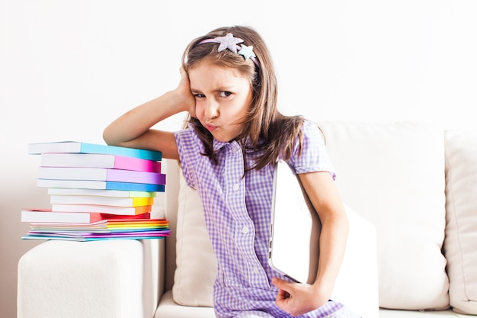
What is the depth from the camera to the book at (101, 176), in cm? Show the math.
Edge pixels: (38, 171), (165, 178)
Actual size across the view ≈ 27.1 cm
Size in pixels = √((165 - 38)² + (178 - 171)²) = 127 px
Focal length ≈ 530 px
Distance = focal length · actual size / size in pixels = 530 · 27.1 / 127 = 113.1 cm
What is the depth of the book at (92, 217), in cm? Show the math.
Edge pixels: (21, 216), (149, 216)
Actual size across the view ≈ 27.3 cm
Size in pixels = 149 - 21 = 128 px
Distance = focal length · actual size / size in pixels = 530 · 27.3 / 128 = 113.0 cm
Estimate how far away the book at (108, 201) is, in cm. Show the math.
Edge pixels: (50, 199), (153, 202)
Actual size across the view ≈ 22.2 cm
Size in pixels = √((153 - 50)² + (202 - 199)²) = 103 px
Distance = focal length · actual size / size in pixels = 530 · 22.2 / 103 = 114.2 cm
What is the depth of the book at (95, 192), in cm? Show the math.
Edge pixels: (47, 191), (156, 195)
Actual size across the view ≈ 23.2 cm
Size in pixels = √((156 - 47)² + (195 - 191)²) = 109 px
Distance = focal length · actual size / size in pixels = 530 · 23.2 / 109 = 112.8 cm
